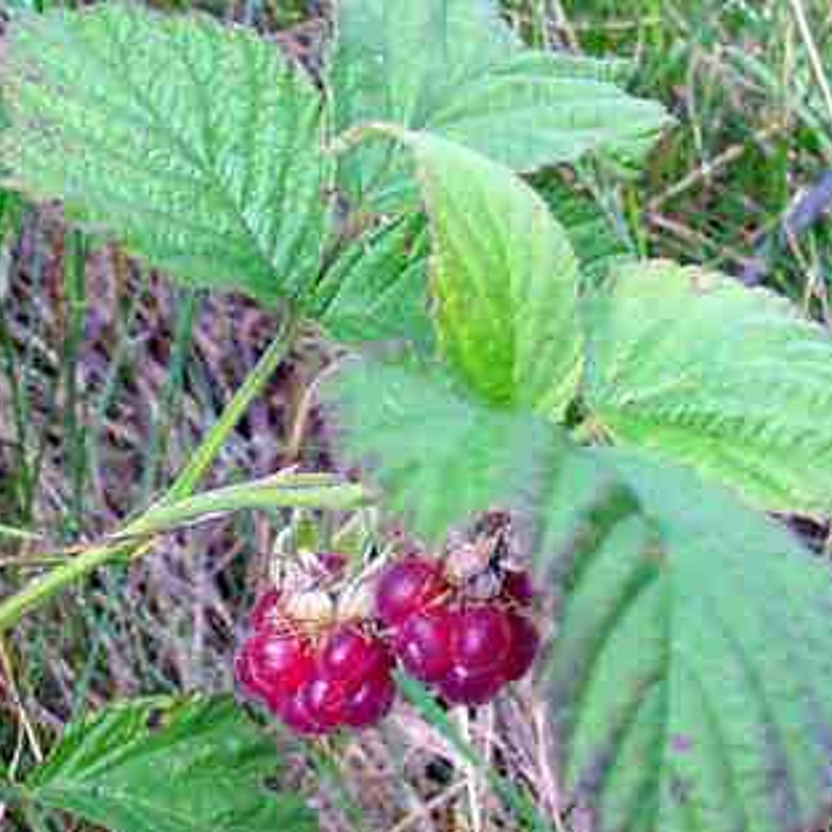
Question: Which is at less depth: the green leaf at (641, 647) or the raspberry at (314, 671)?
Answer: the green leaf

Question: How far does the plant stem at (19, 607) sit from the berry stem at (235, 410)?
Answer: 3.2 cm

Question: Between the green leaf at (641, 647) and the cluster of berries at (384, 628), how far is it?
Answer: 5.8 cm

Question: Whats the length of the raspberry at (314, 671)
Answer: 1.6 cm

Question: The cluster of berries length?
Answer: 2.9 cm

